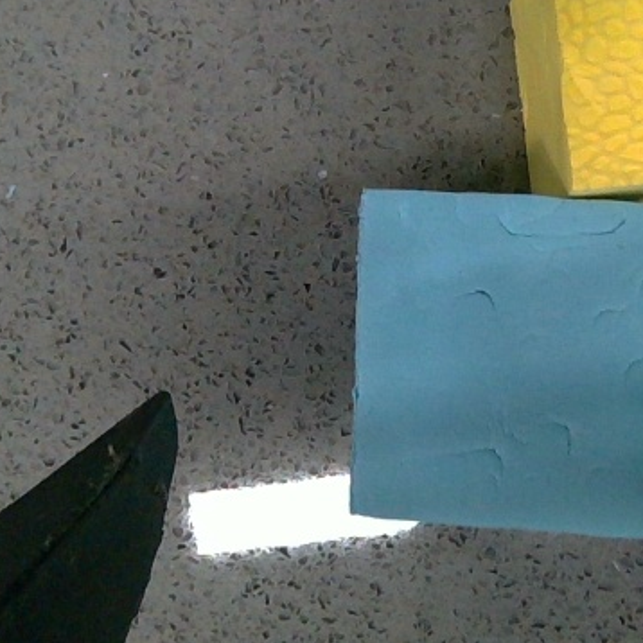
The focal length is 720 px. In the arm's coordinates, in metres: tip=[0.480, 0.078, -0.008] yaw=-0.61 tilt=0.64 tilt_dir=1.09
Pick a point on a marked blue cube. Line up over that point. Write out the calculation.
Marked blue cube: pixel (518, 313)
Spot straight below the gripper: (455, 401)
Offset right in the image ≈ 0.010 m
Offset up in the image ≈ 0.015 m
Image right, in the arm's axes = (cos(yaw), sin(yaw)) = (cos(-0.61), sin(-0.61)) = (0.820, -0.573)
Image up, in the arm's axes = (-sin(yaw), cos(yaw)) = (0.573, 0.820)
Move = offset right × image right + offset up × image up = 0.010 × (0.820, -0.573) + 0.015 × (0.573, 0.820) = (0.017, 0.007) m
New position = tip + move = (0.480, 0.078) + (0.017, 0.007) = (0.497, 0.085) m
Distance to move = √(0.017² + 0.007²) = 0.018 m
Lined up before moving (within 0.02 m)? 0.018 < 0.02, so yes
